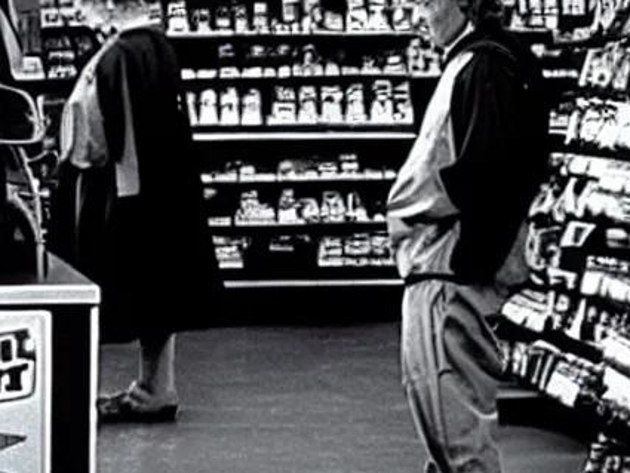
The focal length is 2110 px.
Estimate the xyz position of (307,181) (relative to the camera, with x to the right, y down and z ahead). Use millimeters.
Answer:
(-47, -346, 13325)

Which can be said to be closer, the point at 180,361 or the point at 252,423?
the point at 252,423

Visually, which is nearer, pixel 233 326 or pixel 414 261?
pixel 414 261

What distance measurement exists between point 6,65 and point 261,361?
498 cm

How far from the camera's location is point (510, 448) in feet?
27.7

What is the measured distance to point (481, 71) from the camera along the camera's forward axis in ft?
17.6

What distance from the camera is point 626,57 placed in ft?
23.0

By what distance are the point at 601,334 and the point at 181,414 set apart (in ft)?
7.27

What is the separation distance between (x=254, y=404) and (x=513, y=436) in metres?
1.39

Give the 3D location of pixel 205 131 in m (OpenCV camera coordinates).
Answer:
(-0.68, -0.65, 13.12)

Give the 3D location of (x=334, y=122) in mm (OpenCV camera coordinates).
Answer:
(121, -716, 13269)

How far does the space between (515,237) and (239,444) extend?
3256mm

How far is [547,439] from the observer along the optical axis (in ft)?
28.6

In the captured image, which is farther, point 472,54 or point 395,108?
point 395,108

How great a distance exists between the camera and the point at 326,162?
13344 millimetres

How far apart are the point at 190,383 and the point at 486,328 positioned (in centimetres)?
494

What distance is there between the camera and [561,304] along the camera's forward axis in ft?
27.1

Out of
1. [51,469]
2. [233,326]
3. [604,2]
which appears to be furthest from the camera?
[233,326]

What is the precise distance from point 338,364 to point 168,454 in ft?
9.69

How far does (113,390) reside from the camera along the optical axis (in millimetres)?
10066

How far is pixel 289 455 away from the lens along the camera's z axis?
823 cm

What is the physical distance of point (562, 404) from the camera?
27.8 ft

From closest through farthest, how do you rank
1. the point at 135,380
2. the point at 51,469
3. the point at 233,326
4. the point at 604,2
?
the point at 51,469
the point at 604,2
the point at 135,380
the point at 233,326
